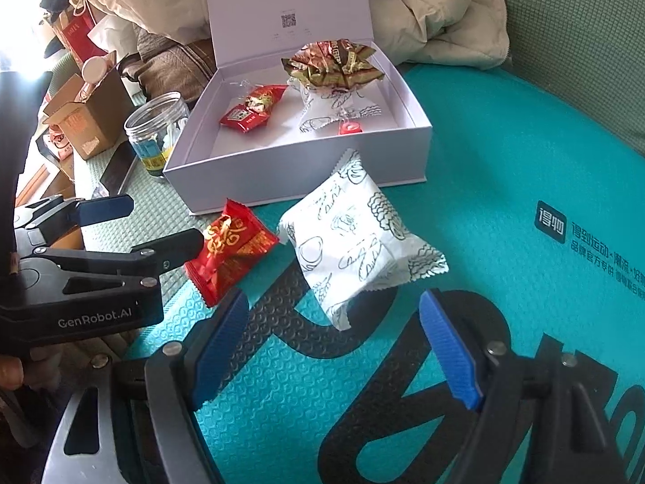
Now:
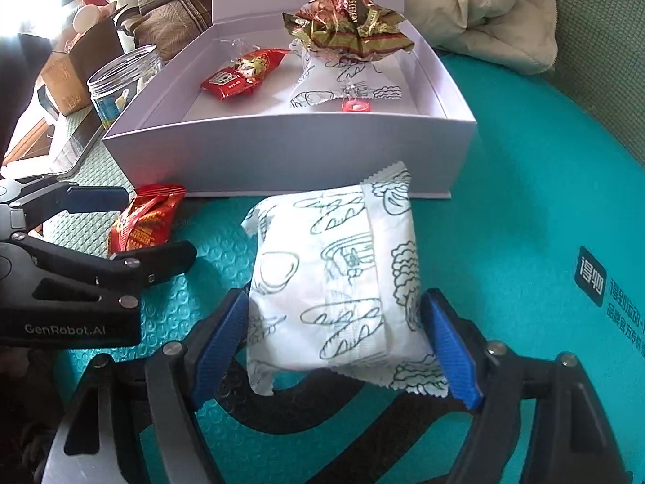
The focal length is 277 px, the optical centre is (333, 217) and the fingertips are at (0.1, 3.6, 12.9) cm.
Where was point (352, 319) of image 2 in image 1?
[365, 251]
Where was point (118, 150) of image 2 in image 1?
[175, 181]
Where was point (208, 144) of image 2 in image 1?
[244, 170]
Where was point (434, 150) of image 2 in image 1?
[408, 150]
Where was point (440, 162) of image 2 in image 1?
[413, 157]
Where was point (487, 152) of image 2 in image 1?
[453, 142]
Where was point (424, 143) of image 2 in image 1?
[400, 146]
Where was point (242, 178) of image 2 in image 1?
[274, 189]
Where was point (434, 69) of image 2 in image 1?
[402, 89]
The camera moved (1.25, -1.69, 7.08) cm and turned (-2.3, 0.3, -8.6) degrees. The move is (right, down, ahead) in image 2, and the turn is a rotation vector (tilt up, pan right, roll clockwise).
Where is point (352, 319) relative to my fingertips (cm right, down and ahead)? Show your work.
Same point in image 1: (365, 251)
Lens distortion: small
Without the rotation = (365, 251) rotated by (2.3, -0.3, 8.6) degrees = (359, 244)
Parallax in y = 244 − 319 = -75 px
Pixels from centre = 244 − 217 = 27 px
Depth = (focal length × move down − pixels from centre × move ahead) / parallax = (277 × (-1.69) − 27 × 7.08) / (-75) = (-468.13 − 191.16) / (-75) = -659.29 / (-75) = 8.8 cm
Right of the camera ≈ 0.6 cm
Down from the camera ≈ 3.4 cm
Offset = (right, down, depth) − fingertips = (0.6, 3.4, 8.8) − (0.1, 3.6, 12.9) = (0.5, -0.2, -4.1) cm
Between the fingers? maybe
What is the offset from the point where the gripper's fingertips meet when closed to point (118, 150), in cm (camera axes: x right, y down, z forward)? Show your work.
Same point in image 1: (175, 181)
Lens distortion: too large to triangulate
Depth by eye ≈ 13.3 cm
Right of the camera ≈ -13.6 cm
Down from the camera ≈ -4.2 cm
Offset = (right, down, depth) − fingertips = (-13.6, -4.2, 13.3) − (0.1, 3.6, 12.9) = (-13.7, -7.8, 0.4) cm
Between the fingers? no
